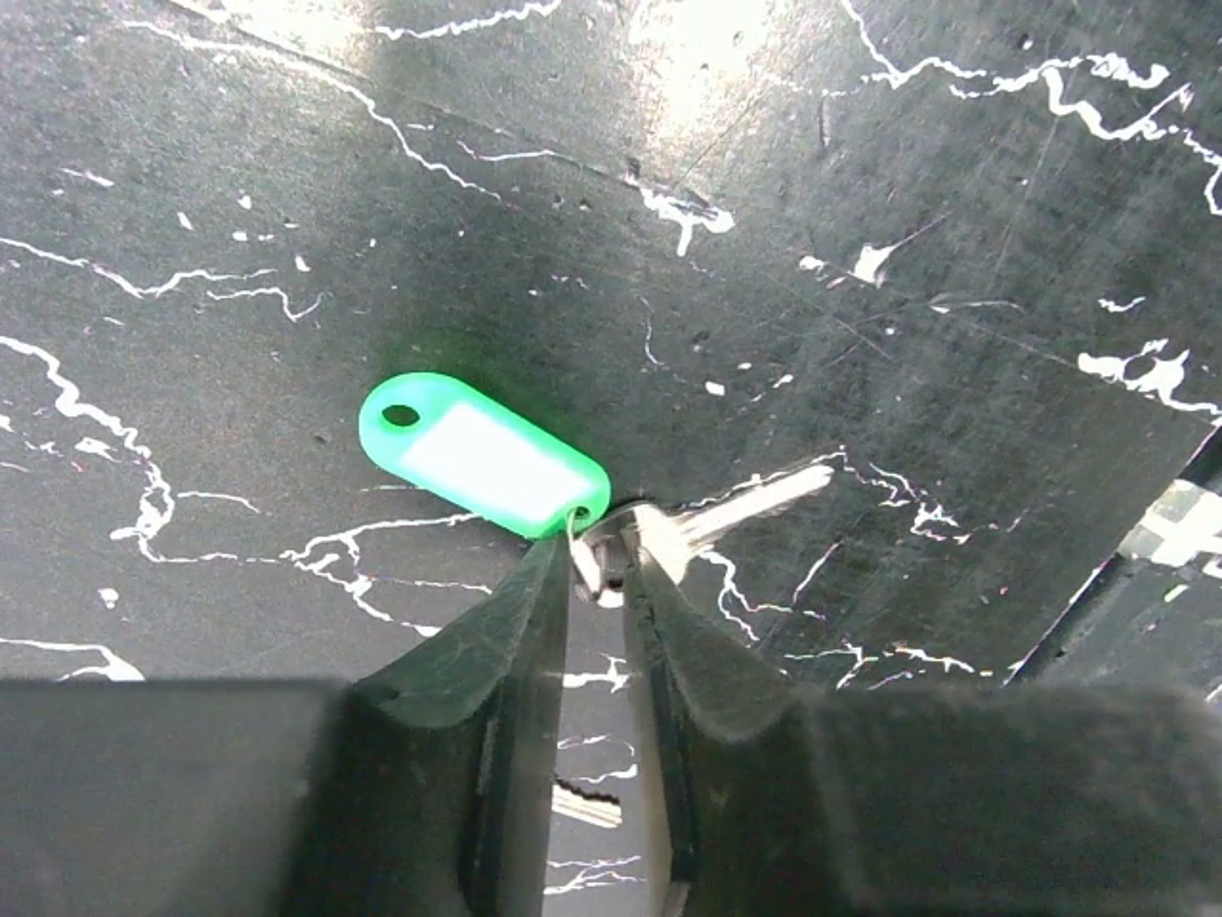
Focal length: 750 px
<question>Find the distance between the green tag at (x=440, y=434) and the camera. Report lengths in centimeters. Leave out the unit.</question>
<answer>12.4</answer>
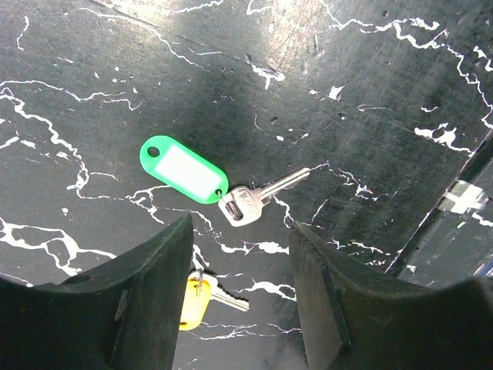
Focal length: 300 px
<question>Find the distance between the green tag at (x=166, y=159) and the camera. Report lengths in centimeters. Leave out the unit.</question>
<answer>15.0</answer>
